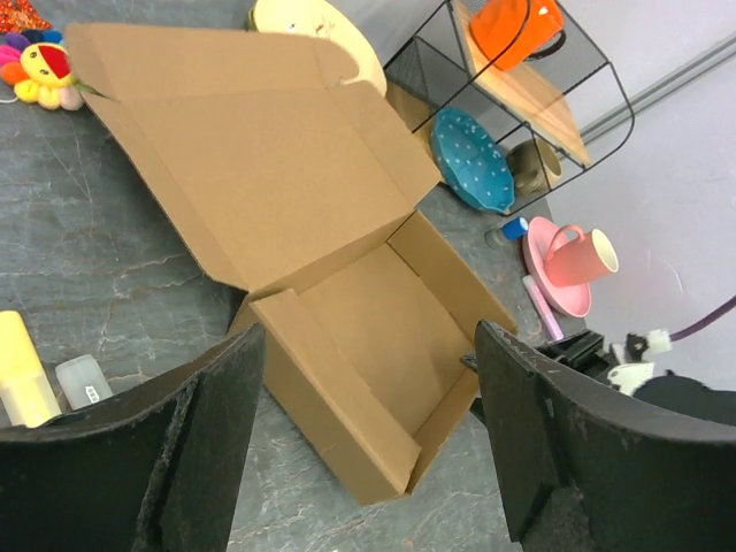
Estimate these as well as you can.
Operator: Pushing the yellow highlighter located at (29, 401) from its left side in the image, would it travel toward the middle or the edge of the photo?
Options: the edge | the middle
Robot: the middle
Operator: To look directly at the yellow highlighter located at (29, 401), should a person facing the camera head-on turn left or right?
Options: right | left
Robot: right
